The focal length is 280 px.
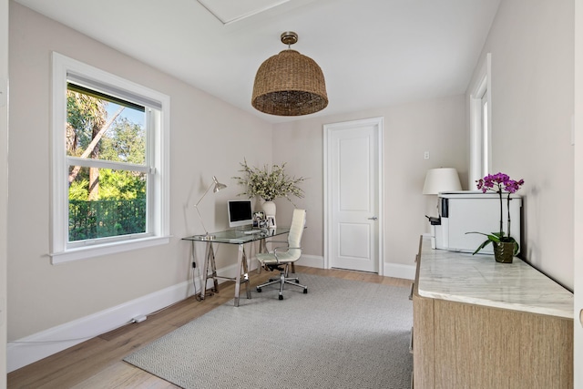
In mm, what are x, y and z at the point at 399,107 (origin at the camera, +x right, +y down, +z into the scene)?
(1488, -1193, 3887)

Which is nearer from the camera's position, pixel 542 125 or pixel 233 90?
pixel 542 125

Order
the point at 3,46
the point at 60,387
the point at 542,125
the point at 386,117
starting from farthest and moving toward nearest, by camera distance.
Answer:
the point at 386,117 > the point at 60,387 > the point at 542,125 > the point at 3,46

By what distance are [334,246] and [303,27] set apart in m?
3.12

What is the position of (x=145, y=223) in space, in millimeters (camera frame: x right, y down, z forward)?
(-1495, 298, 2885)

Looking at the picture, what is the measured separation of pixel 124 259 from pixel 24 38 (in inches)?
70.3

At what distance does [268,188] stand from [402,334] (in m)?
2.50

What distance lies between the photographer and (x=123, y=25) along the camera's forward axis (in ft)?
6.91

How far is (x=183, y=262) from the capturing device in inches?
123

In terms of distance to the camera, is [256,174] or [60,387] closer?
[60,387]

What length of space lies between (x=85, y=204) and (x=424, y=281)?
2.57 meters

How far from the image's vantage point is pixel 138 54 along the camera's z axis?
2551mm

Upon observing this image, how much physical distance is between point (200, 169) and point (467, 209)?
277cm

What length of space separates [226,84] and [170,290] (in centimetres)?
234

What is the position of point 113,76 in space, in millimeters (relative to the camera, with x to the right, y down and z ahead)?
(-1549, -1022, 2453)

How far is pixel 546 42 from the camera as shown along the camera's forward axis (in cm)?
119

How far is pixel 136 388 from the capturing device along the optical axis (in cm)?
169

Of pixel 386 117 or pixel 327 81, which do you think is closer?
pixel 327 81

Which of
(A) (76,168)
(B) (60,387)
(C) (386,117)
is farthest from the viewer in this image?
(C) (386,117)

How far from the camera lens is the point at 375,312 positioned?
277 centimetres

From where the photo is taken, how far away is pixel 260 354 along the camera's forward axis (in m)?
2.04

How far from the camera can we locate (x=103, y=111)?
250cm

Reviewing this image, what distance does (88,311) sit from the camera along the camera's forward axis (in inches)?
89.5
